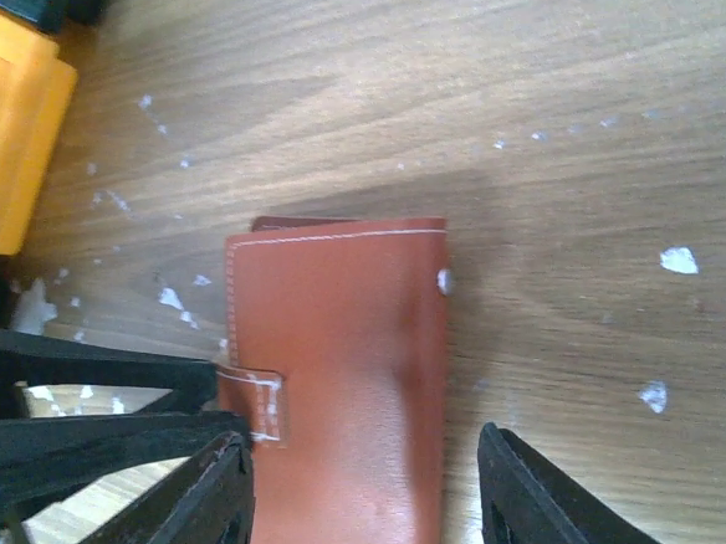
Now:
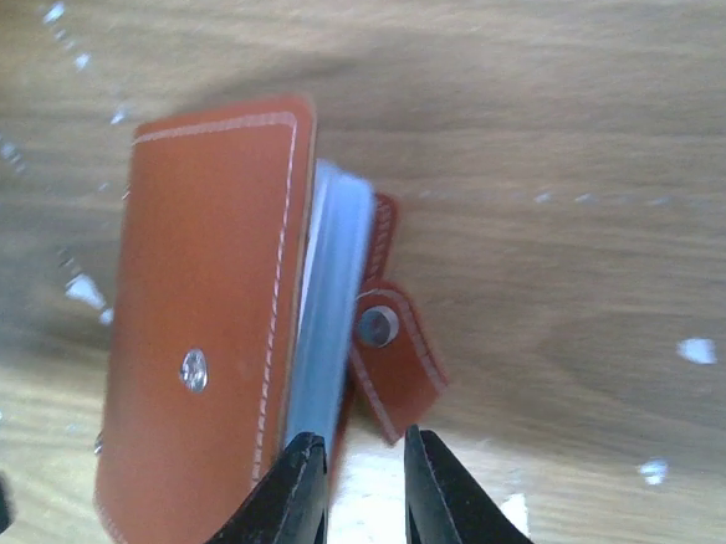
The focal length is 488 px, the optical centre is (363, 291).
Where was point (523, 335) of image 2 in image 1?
[501, 276]
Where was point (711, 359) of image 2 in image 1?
[697, 267]
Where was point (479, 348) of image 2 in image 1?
[462, 294]
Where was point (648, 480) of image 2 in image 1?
[651, 408]
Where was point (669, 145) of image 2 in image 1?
[611, 67]
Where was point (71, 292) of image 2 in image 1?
[162, 301]
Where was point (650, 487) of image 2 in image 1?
[655, 415]
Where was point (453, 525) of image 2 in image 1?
on the gripper
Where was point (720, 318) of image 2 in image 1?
[697, 223]
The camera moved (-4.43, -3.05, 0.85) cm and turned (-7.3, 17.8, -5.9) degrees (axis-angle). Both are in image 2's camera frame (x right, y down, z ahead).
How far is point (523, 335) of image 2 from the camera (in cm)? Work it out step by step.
Same point in image 1: (501, 276)
Lens distortion: small
Corrected for the turn = (501, 276) rotated by (7.3, -17.8, 5.9) degrees = (351, 221)
Shift in x = 351 - 523 = -172 px
Pixels from centre = 351 - 363 = -12 px
Depth = (focal length * move right - pixels from centre * move ahead) / shift = (488 * (-4.43) - (-12) * 0.85) / (-172) = (-2161.84 - (-10.2)) / (-172) = -2151.64 / (-172) = 12.5 cm
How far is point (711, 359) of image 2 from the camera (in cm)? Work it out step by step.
Same point in image 1: (697, 267)
Lens distortion: small
Corrected for the turn = (697, 267) rotated by (7.3, -17.8, 5.9) degrees = (514, 234)
Shift in x = 514 - 711 = -197 px
Pixels from centre = 514 - 363 = 151 px
Depth = (focal length * move right - pixels from centre * move ahead) / shift = (488 * (-4.43) - 151 * 0.85) / (-197) = (-2161.84 - 128.35) / (-197) = -2290.19 / (-197) = 11.6 cm
